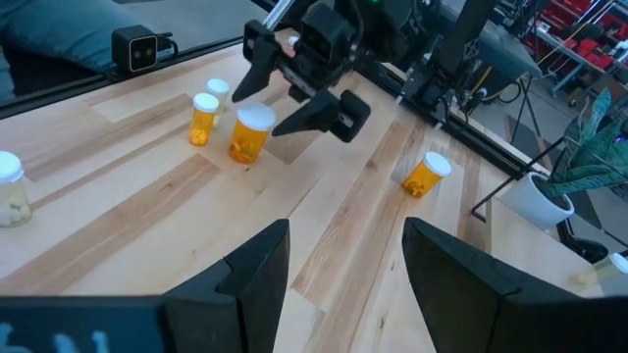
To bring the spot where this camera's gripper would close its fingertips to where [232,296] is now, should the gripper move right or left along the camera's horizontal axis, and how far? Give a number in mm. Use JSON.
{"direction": "left", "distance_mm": 26}

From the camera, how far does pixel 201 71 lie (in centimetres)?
48.7

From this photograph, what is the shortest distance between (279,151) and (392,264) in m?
0.213

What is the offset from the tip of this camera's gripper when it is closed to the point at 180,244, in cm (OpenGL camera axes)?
(-14.0, -4.4, -18.6)

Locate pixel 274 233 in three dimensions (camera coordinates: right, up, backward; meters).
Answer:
(-0.013, -0.016, -0.091)

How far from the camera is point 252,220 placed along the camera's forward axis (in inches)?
13.72

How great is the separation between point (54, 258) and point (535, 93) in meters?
5.481

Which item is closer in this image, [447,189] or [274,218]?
[274,218]

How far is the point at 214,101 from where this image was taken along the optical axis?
1.159 ft

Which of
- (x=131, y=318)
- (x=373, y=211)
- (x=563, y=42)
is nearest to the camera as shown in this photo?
(x=131, y=318)

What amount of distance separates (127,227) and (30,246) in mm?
66

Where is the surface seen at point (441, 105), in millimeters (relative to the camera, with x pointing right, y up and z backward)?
(288, 171, -739)

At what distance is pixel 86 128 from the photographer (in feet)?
1.091

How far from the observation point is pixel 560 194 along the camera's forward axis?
537 millimetres

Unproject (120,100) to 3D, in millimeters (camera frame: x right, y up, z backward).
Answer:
(-239, 94, -378)

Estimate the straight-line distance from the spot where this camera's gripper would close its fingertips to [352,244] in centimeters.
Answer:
28.7

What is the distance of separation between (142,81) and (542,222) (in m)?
0.678

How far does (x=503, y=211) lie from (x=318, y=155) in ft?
1.032

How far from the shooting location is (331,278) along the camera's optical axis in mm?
342

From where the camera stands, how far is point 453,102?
0.793 meters

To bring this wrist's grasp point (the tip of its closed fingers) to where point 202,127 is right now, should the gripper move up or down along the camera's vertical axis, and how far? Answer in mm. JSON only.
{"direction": "up", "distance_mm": 77}

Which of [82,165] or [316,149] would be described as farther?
[316,149]

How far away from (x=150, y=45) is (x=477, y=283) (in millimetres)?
456

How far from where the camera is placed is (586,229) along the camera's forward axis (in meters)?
2.736

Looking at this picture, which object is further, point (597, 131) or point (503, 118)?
point (503, 118)

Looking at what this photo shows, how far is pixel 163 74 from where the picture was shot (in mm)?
445

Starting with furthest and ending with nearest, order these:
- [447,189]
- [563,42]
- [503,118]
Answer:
1. [563,42]
2. [503,118]
3. [447,189]
